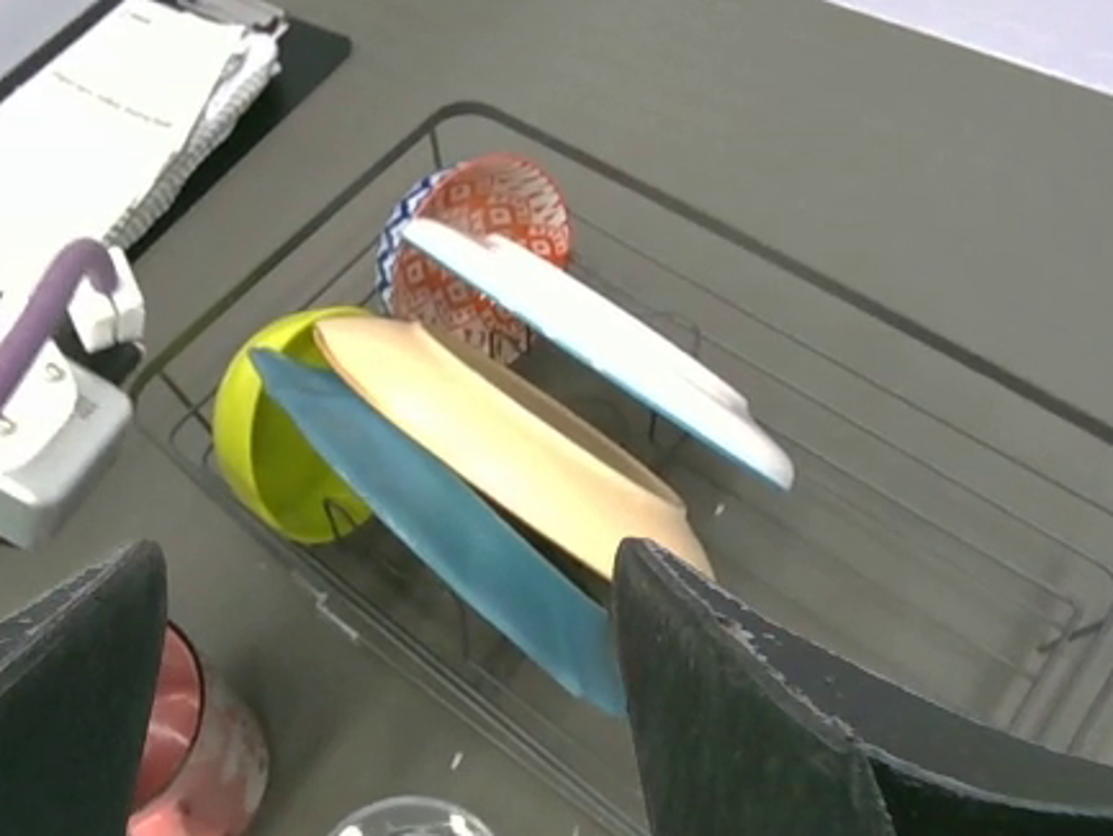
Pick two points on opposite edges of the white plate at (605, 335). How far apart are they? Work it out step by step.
Actual span ≈ 17.6 cm
Edge pixels: (428, 220), (790, 461)
Span in the image = √((790 − 428)² + (461 − 220)²) = 435 px
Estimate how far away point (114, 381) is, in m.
0.27
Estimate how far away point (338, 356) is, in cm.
37.8
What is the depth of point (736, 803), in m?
0.10
